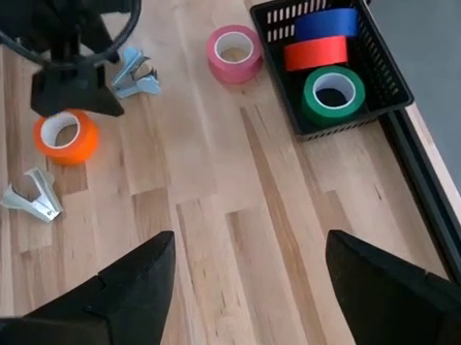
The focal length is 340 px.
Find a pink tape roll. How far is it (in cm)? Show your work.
Pixel: (233, 36)
Opposite edges: (234, 25), (234, 83)
Apparent size = 83 − 25 = 58 px
Physical size ≈ 6.6 cm
Depth = focal length × physical size ÷ apparent size = 340 × 6.6 ÷ 58 = 38.7 cm
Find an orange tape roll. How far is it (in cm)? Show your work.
Pixel: (71, 153)
Opposite edges: (37, 148), (97, 128)
Apparent size = √((97 − 37)² + (148 − 128)²) = 63 px
Physical size ≈ 6.4 cm
Depth = focal length × physical size ÷ apparent size = 340 × 6.4 ÷ 63 = 34.5 cm
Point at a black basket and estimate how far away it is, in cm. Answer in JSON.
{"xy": [389, 96], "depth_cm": 32.5}
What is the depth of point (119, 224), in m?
0.34
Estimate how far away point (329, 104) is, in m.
0.35
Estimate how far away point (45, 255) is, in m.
0.34
